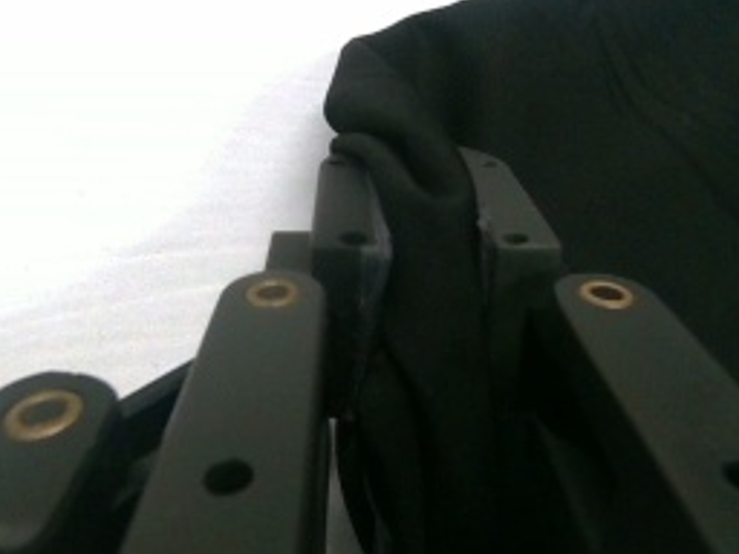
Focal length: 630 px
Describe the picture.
A dark gripper holds a bunched fold of black cloth, with a white, lightly wrinkled surface to the left.
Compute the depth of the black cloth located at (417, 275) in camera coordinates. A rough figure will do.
86 mm or so.
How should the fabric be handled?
Grip a fold firmly and lift slowly.
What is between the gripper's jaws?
A fold of black cloth is between the gripper's jaws.
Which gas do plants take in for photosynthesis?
Carbon dioxide.
